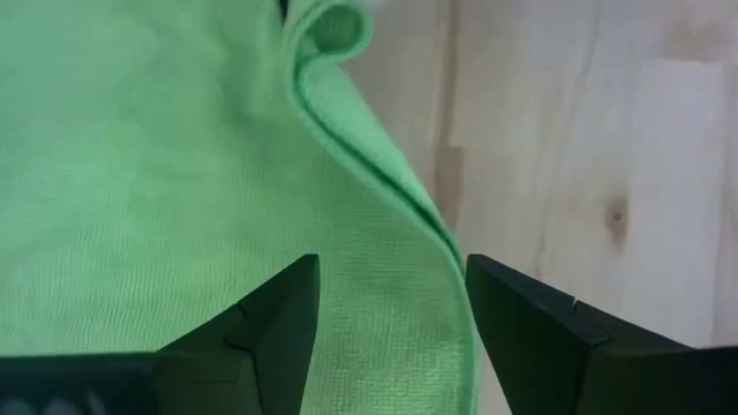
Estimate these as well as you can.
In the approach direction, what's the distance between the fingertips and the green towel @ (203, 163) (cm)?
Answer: I'd say 6.6 cm.
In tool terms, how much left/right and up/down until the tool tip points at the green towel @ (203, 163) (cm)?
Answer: 8.3 cm to the left and 1.6 cm up.
